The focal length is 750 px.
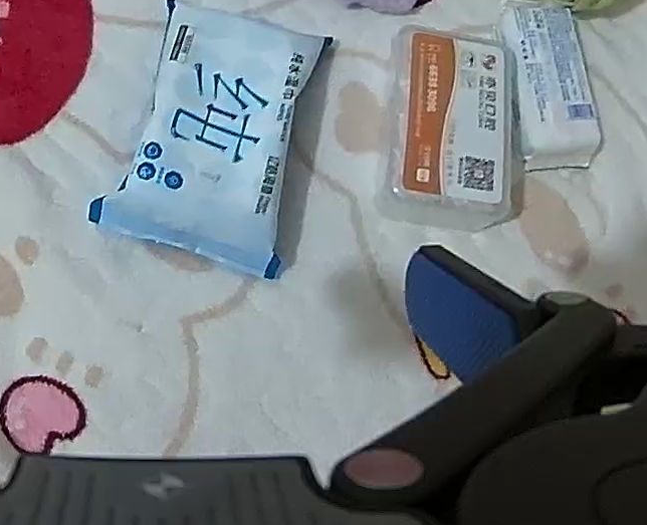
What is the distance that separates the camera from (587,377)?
0.096 meters

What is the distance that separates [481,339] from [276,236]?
221 mm

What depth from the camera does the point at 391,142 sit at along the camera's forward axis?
13.96 inches

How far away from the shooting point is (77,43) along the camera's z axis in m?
0.350

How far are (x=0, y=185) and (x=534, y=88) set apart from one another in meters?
0.271

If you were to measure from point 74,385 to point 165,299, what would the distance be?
2.18 inches

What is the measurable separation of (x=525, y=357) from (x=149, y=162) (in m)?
0.262

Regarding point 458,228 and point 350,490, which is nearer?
point 350,490

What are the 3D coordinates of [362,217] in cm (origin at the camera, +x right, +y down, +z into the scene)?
(1.8, -2.1, 35.7)

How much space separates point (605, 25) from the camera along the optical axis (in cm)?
41.5

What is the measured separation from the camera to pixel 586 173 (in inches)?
15.22

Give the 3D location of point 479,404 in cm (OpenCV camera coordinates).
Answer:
(1.8, 1.6, 8.2)

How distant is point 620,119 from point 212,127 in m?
0.231

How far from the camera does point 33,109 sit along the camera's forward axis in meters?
0.337

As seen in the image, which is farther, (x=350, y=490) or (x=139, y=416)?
(x=139, y=416)

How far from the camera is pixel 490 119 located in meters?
0.359

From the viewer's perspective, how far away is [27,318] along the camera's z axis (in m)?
0.314

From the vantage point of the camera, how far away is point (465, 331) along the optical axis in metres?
0.128

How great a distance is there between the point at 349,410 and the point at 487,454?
0.262 m

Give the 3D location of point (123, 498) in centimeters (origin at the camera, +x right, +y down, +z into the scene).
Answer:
(-1.6, 2.1, 6.2)

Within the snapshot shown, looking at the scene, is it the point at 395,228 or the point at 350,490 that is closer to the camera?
the point at 350,490
